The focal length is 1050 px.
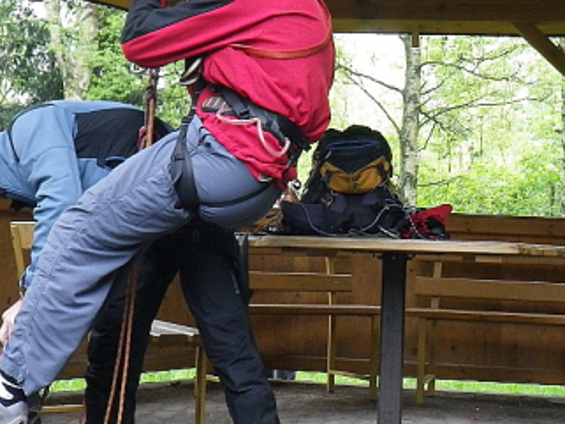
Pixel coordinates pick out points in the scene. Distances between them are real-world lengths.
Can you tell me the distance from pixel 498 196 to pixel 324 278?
13.7m

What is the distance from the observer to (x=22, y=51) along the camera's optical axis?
1565 centimetres

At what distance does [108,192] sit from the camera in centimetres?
307

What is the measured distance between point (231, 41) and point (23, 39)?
13298mm

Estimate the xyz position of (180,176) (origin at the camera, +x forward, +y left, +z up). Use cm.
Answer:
(300, 29, 10)

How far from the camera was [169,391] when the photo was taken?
7.09 metres

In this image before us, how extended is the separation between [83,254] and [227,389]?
73 centimetres

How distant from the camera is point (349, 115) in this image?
79.4 ft

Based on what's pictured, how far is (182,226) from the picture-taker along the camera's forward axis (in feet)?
10.8

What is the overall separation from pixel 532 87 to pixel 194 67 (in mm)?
18496

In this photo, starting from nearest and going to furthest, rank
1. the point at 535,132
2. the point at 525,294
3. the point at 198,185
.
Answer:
1. the point at 198,185
2. the point at 525,294
3. the point at 535,132

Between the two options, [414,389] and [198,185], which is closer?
[198,185]

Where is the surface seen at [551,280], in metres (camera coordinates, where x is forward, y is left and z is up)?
(7.56, -1.93, -0.49)

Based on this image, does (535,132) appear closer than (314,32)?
No

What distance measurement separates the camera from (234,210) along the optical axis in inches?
122

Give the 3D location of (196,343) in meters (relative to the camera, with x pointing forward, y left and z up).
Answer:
(4.45, 0.36, -0.55)

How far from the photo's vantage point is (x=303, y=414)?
619 centimetres

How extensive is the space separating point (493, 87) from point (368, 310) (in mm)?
15043

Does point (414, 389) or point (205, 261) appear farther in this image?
point (414, 389)

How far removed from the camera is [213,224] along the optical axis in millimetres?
3199

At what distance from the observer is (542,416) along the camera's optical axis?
6.49 metres

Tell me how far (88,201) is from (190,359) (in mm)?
4417

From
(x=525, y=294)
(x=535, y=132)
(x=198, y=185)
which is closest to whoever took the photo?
(x=198, y=185)
